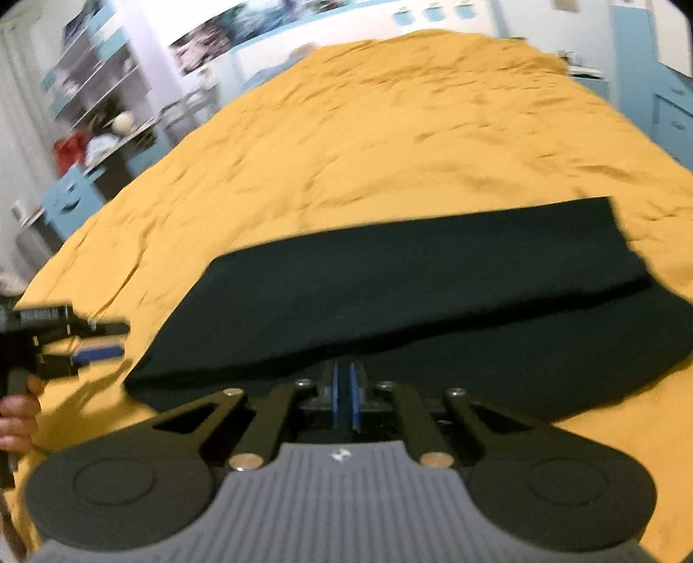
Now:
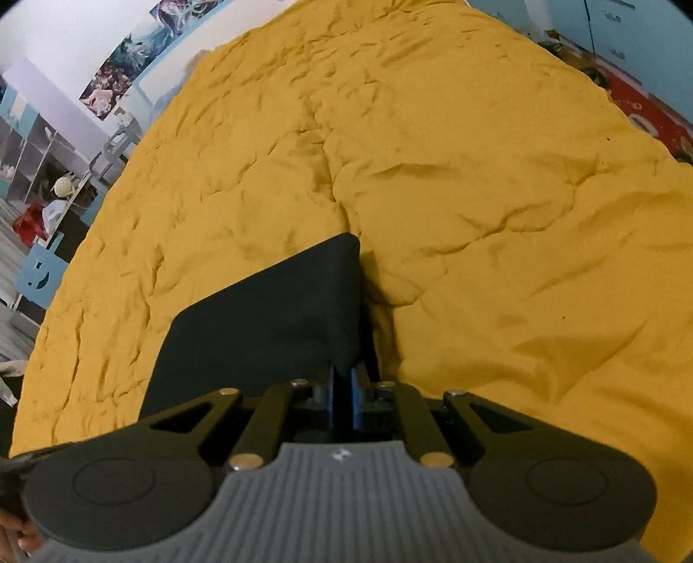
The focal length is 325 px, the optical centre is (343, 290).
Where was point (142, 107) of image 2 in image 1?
[231, 75]
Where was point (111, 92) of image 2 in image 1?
[204, 51]
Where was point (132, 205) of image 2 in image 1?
[225, 148]
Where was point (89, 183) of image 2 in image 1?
[152, 129]
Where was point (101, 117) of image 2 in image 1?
[184, 71]
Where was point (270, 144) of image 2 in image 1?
[447, 125]
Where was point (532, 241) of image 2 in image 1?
[690, 220]
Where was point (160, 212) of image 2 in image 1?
[285, 152]
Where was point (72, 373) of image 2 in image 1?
[125, 276]
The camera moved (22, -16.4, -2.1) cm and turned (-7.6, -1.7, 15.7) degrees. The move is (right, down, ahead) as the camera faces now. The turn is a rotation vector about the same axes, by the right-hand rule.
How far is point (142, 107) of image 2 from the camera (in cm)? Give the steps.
In image 1: (231, 75)
Lens distortion: too large to triangulate
Estimated depth ≈ 150.1 cm
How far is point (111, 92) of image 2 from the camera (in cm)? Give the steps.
In image 1: (204, 51)
Lens distortion: too large to triangulate
Estimated depth ≈ 137.1 cm
